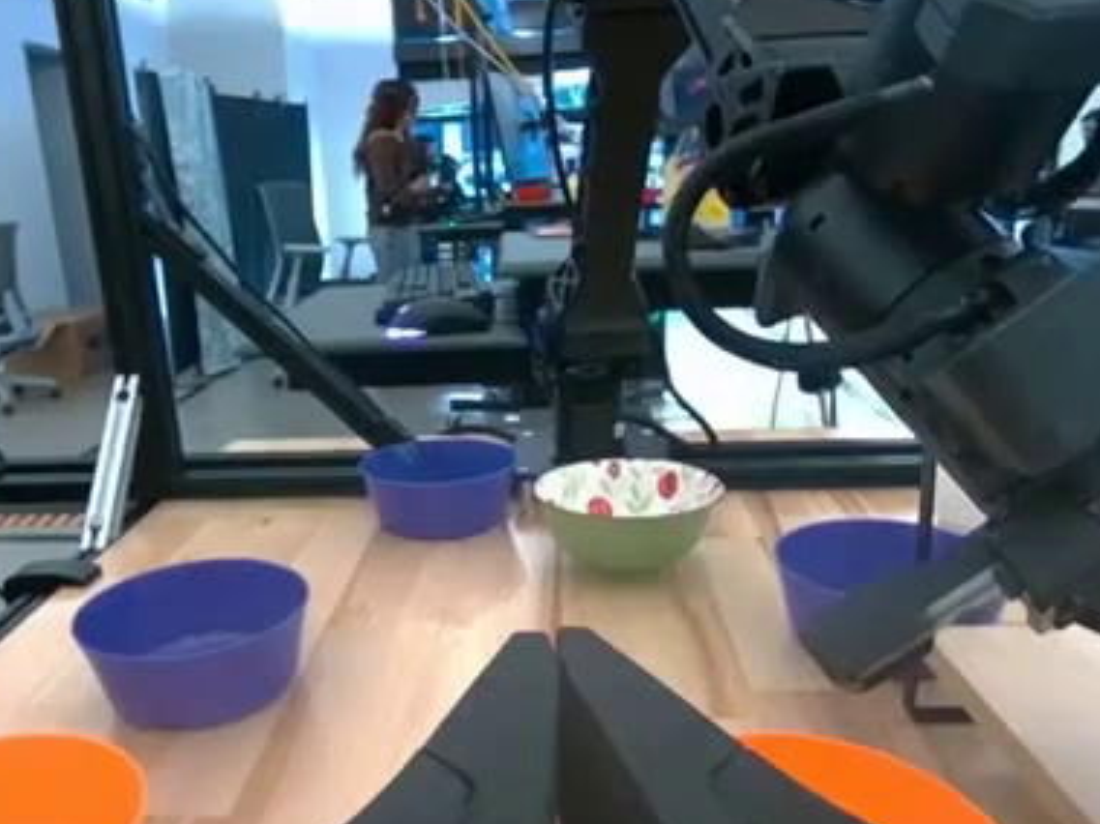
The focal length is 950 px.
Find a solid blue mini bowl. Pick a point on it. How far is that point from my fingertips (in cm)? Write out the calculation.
Where the fingertips would meet: at (557, 671), depth ≈ 10.9 cm
Solid blue mini bowl: at (436, 483), depth ≈ 73.3 cm
Ahead = object depth − fingertip depth = 73.3 − 10.9 = 62.4 cm
Right of the fingertips ≈ -3.3 cm
Down from the fingertips ≈ -4.0 cm
Total distance = √(ahead² + right² + down²) = √(62.4² + (-3.3)² + (-4.0)²) = 62.6 cm
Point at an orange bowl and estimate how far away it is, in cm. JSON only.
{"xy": [24, 802], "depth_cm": 36.1}
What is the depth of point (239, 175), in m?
4.252
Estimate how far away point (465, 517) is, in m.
0.671
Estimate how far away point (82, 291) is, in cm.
465.8
